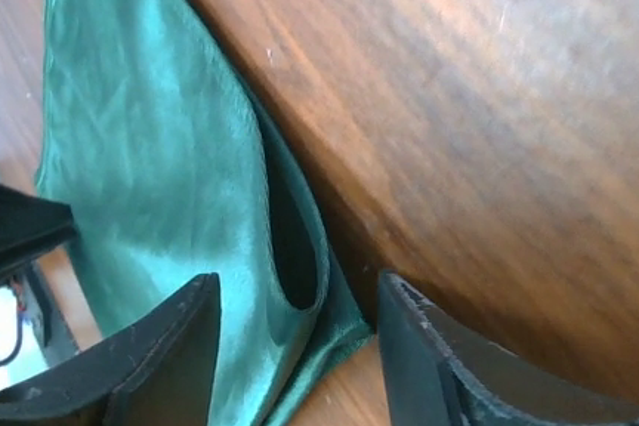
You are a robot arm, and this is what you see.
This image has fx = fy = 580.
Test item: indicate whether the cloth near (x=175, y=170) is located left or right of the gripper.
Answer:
left
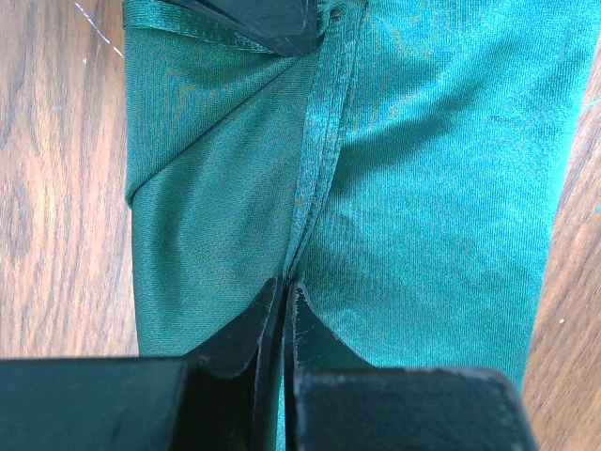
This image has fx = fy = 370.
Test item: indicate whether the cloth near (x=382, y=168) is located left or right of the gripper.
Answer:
right
